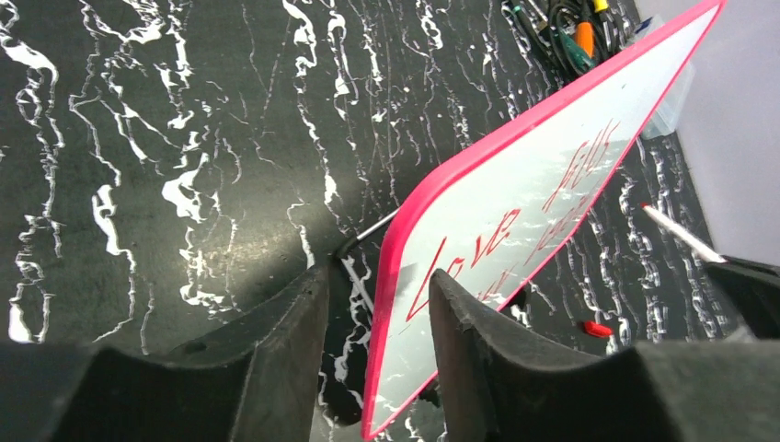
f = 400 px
**Question:** left or right to line up w/ the whiteboard near x=488, y=216?
**Answer:** right

**Question:** How far forward until the jaws are level with the whiteboard near x=488, y=216? [cm] Leave out the unit.
**Answer:** 4

